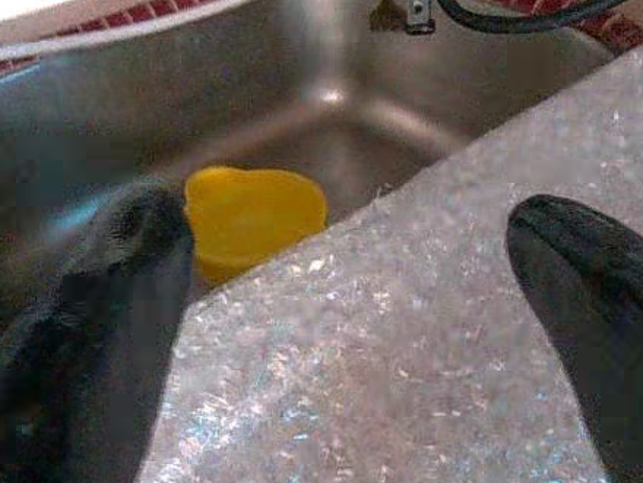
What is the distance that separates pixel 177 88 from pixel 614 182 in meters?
0.369

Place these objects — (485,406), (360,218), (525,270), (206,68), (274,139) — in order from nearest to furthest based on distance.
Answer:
1. (525,270)
2. (485,406)
3. (360,218)
4. (206,68)
5. (274,139)

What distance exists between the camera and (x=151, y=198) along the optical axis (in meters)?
0.091

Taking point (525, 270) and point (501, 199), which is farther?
point (501, 199)

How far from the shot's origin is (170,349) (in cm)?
8.9

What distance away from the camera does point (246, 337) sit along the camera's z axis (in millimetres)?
166

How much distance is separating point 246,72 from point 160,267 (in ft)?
1.502

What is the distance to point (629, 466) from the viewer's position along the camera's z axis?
0.075 metres

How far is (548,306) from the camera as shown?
94mm

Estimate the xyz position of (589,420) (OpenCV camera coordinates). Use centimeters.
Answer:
(3.7, 2.5, 8.3)

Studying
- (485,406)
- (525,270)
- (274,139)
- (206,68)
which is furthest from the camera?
(274,139)

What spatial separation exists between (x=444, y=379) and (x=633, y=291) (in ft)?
0.290

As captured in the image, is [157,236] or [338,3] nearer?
[157,236]

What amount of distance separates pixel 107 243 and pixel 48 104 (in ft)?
1.307

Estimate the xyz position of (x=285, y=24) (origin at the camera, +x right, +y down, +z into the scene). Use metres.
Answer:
(-0.031, -0.191, 0.509)

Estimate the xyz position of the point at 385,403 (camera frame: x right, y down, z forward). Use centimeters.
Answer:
(1.6, 4.1, 15.2)

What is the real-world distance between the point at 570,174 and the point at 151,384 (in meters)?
0.172

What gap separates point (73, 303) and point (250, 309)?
0.349 feet

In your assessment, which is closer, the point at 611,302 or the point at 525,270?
the point at 611,302

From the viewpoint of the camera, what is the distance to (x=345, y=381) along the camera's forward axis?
15.6 cm

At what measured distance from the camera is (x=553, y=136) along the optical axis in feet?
0.724

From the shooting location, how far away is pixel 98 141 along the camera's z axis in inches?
18.06

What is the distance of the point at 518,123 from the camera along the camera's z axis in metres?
0.226
